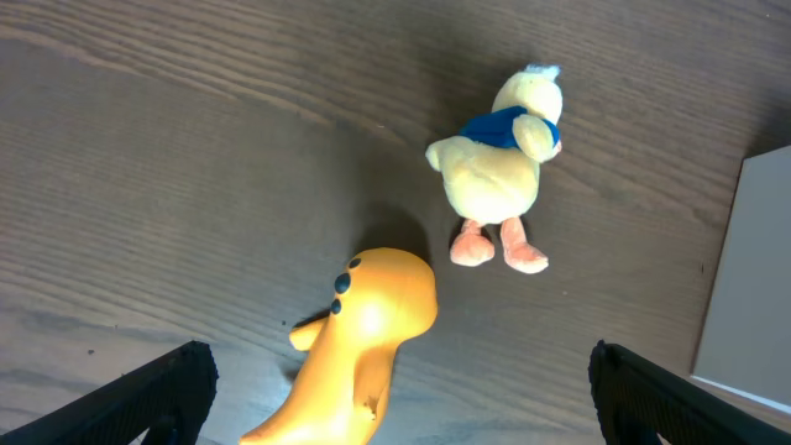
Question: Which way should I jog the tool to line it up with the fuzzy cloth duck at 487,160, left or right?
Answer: right

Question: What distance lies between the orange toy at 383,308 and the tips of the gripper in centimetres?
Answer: 14.6

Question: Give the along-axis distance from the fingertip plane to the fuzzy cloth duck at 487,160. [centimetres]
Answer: 17.5

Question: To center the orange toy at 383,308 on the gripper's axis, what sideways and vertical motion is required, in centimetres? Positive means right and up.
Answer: (-0.9, -7.9)

